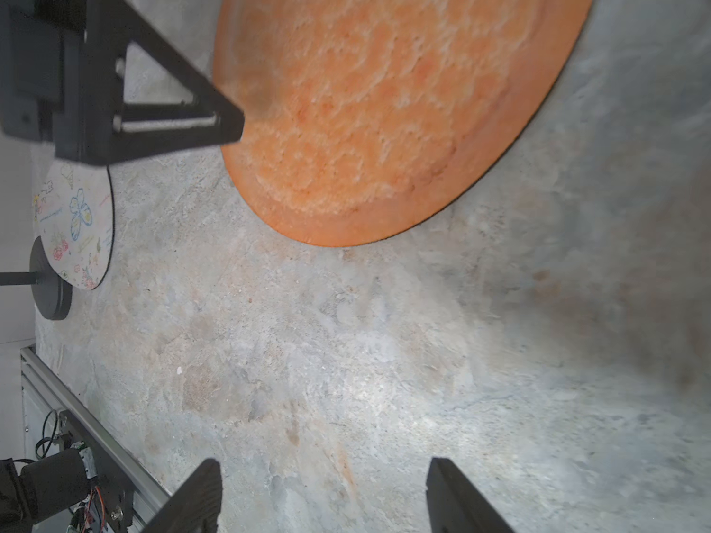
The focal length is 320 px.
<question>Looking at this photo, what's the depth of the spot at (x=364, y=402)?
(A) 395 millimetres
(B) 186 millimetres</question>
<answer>B</answer>
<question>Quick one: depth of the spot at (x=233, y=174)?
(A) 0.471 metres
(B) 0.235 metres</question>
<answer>B</answer>
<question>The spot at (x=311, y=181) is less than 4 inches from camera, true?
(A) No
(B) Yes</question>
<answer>A</answer>
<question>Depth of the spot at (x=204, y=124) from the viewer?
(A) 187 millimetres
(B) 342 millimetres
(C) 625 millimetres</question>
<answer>A</answer>
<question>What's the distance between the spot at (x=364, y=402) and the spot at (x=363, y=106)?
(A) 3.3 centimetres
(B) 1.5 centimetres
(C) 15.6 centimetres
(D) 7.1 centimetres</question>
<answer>C</answer>
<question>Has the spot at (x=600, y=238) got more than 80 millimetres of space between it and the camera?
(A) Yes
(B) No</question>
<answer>A</answer>
